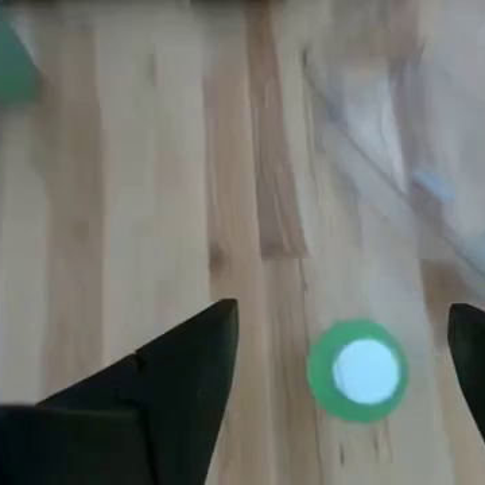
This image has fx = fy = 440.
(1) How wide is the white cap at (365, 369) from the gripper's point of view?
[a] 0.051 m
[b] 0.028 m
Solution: [b]
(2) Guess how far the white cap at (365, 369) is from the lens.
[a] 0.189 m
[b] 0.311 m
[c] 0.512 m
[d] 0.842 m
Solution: [a]
